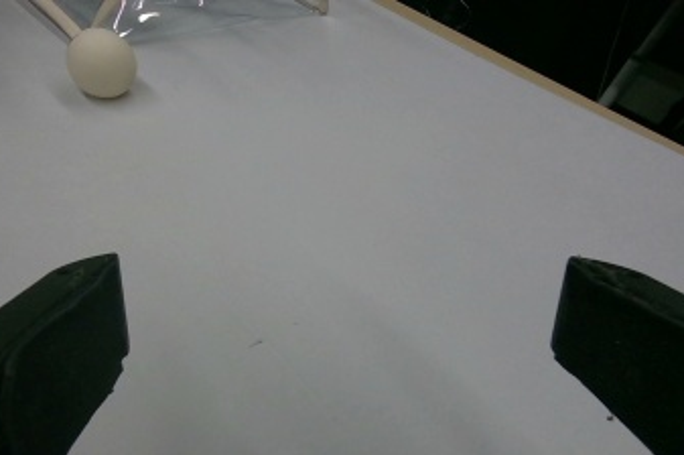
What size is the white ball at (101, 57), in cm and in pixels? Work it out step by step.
Actual size ≈ 3.7 cm
Endpoints: (101, 29), (101, 96)
Size in pixels = 96 - 29 = 67 px
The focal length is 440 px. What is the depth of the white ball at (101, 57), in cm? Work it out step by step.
Distance from the camera = focal length * actual size / size in pixels = 440 * 3.7 / 67 = 24.3 cm
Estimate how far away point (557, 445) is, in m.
0.169
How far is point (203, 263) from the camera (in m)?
0.201
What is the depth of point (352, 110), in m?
0.318
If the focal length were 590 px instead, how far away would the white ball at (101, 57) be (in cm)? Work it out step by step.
Distance from the camera = focal length * actual size / size in pixels = 590 * 3.7 / 67 = 32.6 cm
